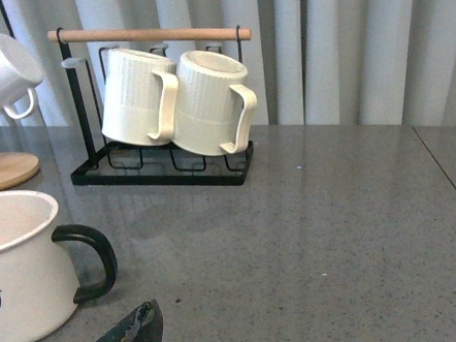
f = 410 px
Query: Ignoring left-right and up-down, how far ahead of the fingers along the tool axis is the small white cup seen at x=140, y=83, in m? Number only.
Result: 0.393
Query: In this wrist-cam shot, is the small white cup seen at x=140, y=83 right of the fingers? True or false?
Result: False
